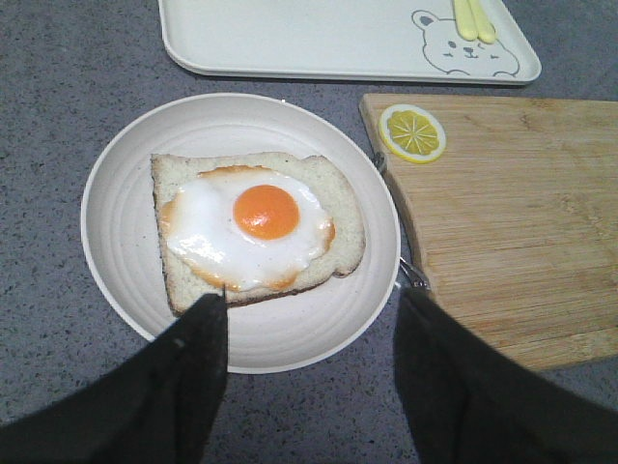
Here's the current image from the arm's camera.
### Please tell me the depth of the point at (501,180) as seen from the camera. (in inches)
It's 15.3in away.

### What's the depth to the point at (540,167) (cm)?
Close to 40.8cm.

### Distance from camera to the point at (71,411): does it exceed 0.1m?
No

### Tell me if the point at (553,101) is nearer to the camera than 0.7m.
Yes

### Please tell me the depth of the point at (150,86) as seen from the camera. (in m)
It's roughly 0.363m from the lens.

